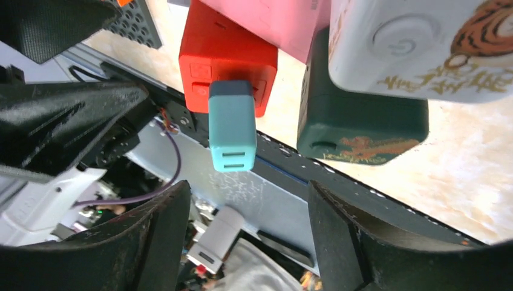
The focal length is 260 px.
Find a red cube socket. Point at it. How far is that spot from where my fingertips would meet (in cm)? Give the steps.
Where the fingertips would meet: at (249, 183), depth ~ 14.9 cm
Red cube socket: at (225, 54), depth ~ 14.9 cm
Forward = object depth - fingertip depth = 14.9 - 14.9 = 0.0 cm
Right of the fingertips ~ -1.4 cm
Down from the fingertips ~ -7.3 cm
Total distance = sqrt(forward**2 + right**2 + down**2) = sqrt(0.0**2 + (-1.4)**2 + (-7.3)**2) = 7.4 cm
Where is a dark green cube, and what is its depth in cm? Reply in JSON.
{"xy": [360, 127], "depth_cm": 11.5}
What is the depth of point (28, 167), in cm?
14.5
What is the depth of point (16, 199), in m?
0.349
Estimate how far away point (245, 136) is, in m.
0.142
